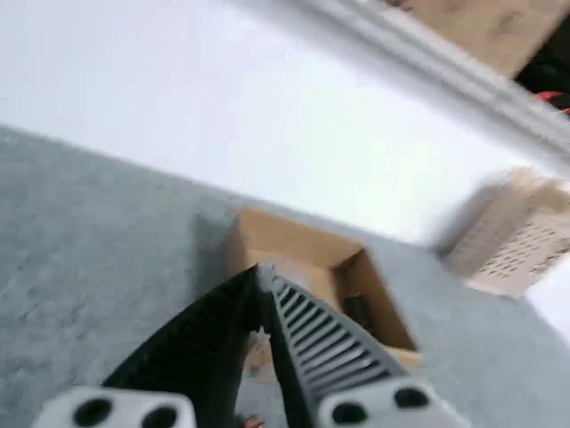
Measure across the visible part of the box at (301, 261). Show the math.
Physical size ~ 17.5 cm
Endpoints: (233, 226), (396, 311)
Size in the image = sqrt((396 - 233)**2 + (311 - 226)**2) = 184 px
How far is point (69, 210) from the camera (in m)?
0.350
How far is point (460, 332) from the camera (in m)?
0.494
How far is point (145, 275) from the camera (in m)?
0.332
